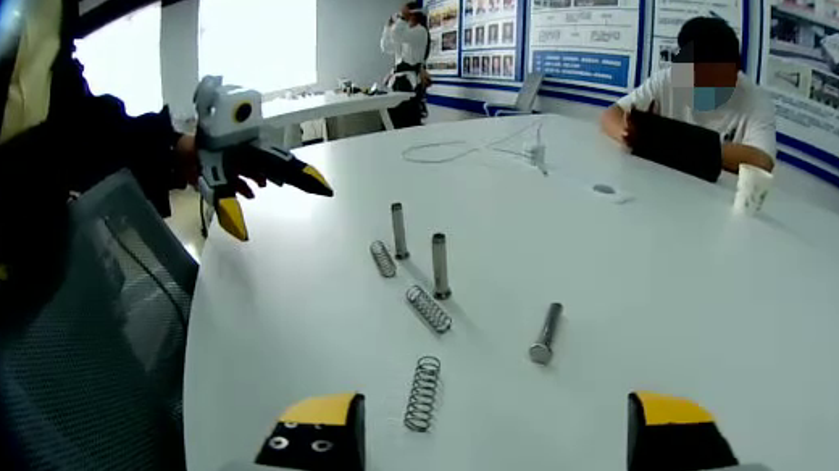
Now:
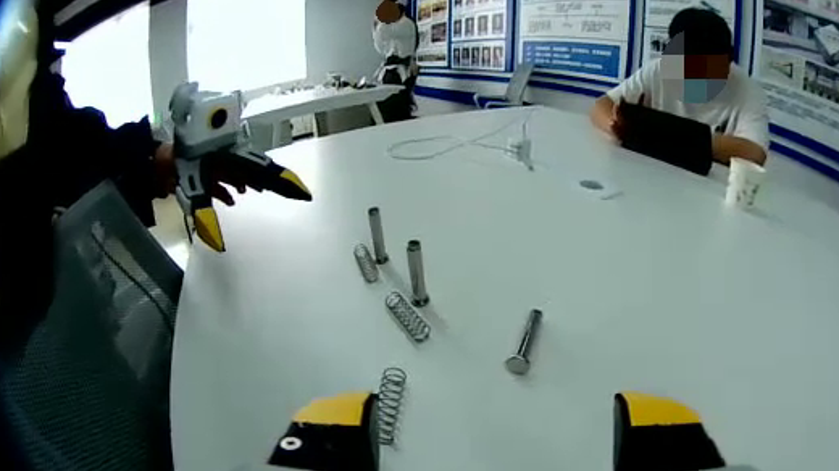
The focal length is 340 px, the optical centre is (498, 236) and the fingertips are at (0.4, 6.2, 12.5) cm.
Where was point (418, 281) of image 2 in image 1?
[441, 274]
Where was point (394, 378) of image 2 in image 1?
[429, 367]
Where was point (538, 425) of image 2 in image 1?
[558, 413]
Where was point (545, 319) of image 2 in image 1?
[564, 312]
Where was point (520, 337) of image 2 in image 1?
[542, 328]
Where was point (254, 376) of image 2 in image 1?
[269, 368]
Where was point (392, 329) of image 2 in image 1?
[413, 321]
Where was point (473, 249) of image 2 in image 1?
[492, 246]
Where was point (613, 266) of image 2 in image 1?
[627, 266]
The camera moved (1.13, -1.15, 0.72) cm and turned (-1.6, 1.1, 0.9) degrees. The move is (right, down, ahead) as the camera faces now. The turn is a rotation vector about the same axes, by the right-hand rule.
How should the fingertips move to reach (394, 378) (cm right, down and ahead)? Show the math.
In image 1: (429, 367)
Lens distortion: too large to triangulate
Estimated depth: about 21.3 cm
Right of the camera: about -7.2 cm
Down from the camera: about 9.8 cm
Offset = (right, down, depth) - fingertips = (-7.2, 9.8, 21.3) - (0.4, 6.2, 12.5) = (-7.6, 3.6, 8.8) cm
Would the fingertips close on that exact spot? no
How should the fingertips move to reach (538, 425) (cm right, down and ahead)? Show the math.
In image 1: (558, 413)
Lens distortion: too large to triangulate
Estimated depth: about 18.6 cm
Right of the camera: about 2.5 cm
Down from the camera: about 11.6 cm
Offset = (right, down, depth) - fingertips = (2.5, 11.6, 18.6) - (0.4, 6.2, 12.5) = (2.1, 5.4, 6.1) cm
Would the fingertips close on that exact spot? no
